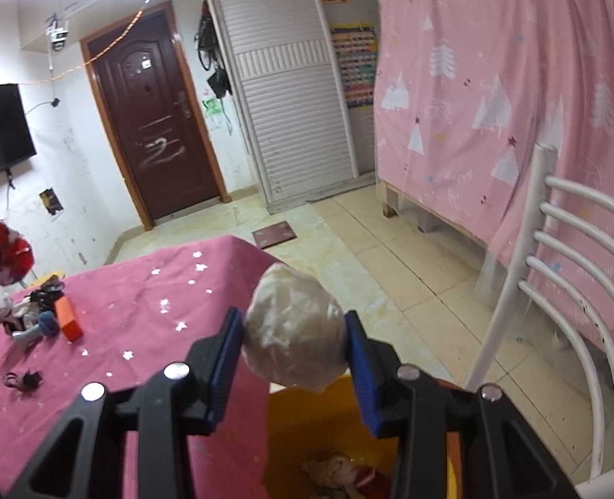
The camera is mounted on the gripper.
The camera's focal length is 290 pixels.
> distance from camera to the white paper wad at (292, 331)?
102 mm
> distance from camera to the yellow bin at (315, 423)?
329 mm
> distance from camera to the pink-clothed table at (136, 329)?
257 mm
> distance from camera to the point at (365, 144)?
2190 mm
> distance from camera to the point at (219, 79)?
1625 mm
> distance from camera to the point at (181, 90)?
2096 mm
